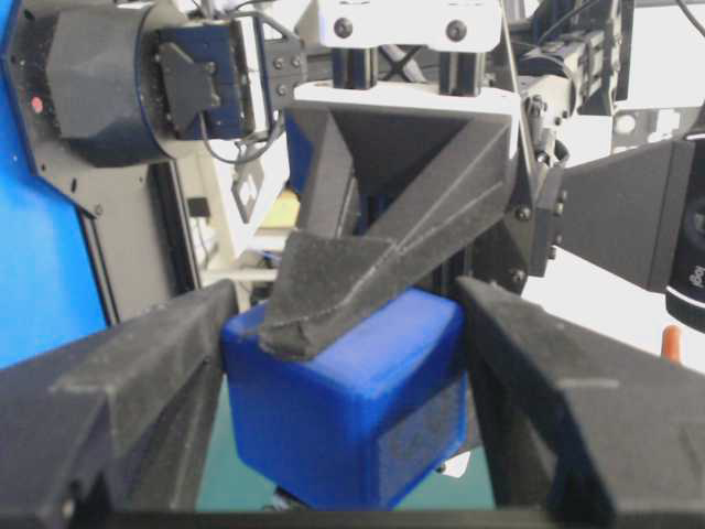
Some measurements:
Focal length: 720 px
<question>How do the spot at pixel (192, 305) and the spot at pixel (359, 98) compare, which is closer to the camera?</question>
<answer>The spot at pixel (192, 305).</answer>
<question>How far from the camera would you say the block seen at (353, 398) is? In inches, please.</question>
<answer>Approx. 5.0 in.</answer>
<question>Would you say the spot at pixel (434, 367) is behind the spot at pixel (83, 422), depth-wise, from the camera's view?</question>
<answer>Yes.</answer>
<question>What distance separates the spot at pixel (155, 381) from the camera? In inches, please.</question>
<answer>Approx. 4.2 in.</answer>
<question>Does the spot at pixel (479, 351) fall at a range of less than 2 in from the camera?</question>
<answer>No.</answer>
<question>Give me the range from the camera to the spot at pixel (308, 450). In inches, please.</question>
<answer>Approx. 5.5 in.</answer>
